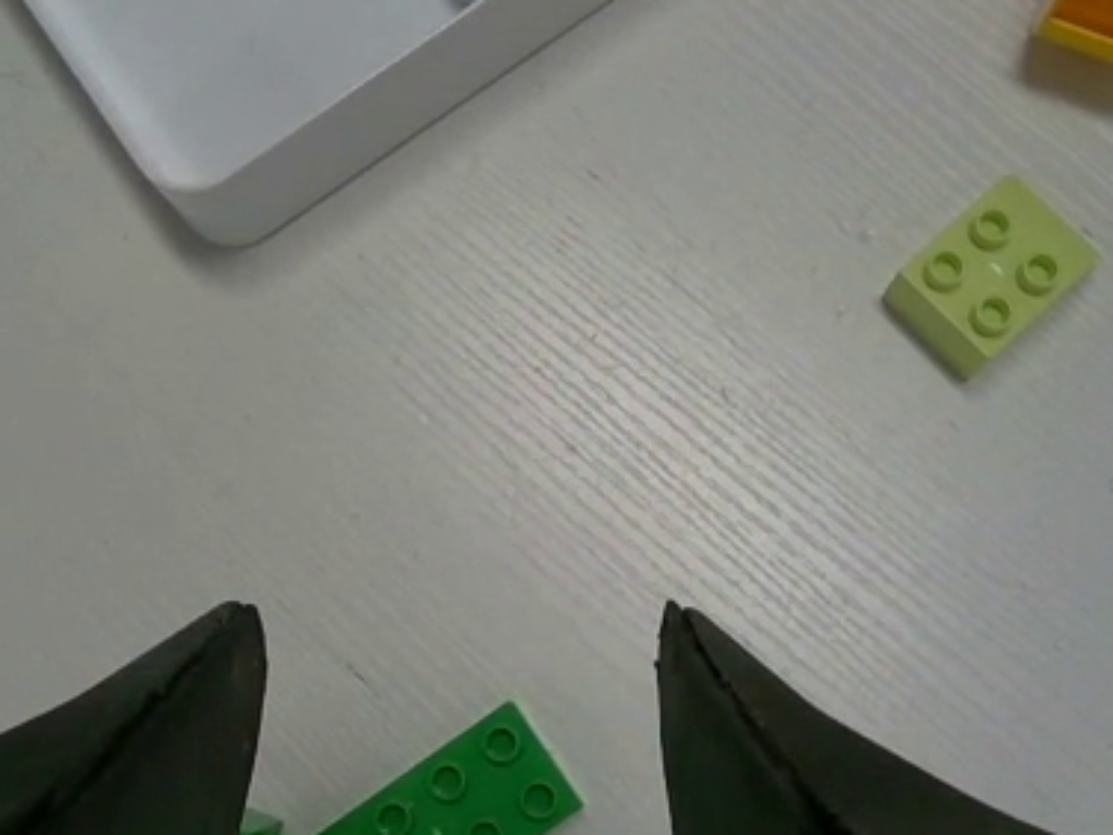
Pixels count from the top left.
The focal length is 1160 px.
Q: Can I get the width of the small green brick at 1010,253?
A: The small green brick at 1010,253: about 31mm.
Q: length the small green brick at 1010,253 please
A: Estimated 45mm.
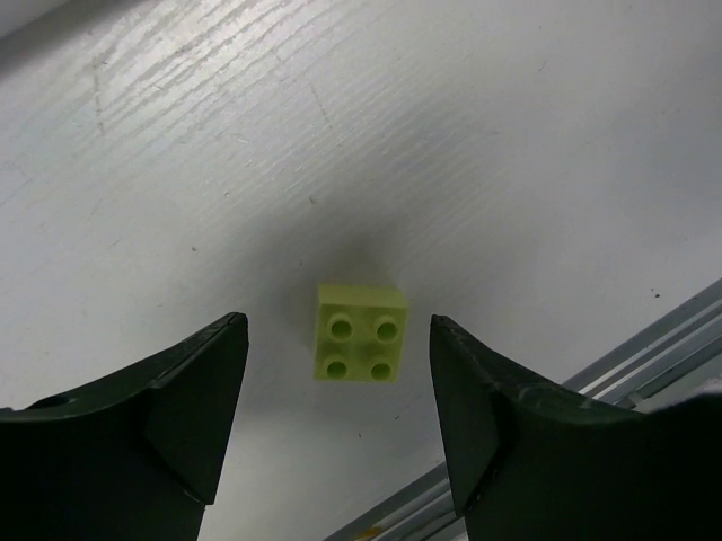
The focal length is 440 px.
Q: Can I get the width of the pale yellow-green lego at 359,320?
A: The pale yellow-green lego at 359,320: about 31mm.
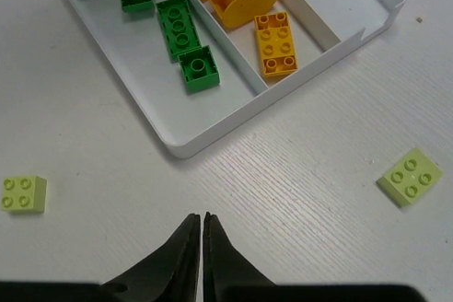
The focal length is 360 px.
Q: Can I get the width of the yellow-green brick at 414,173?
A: The yellow-green brick at 414,173: about 44mm.
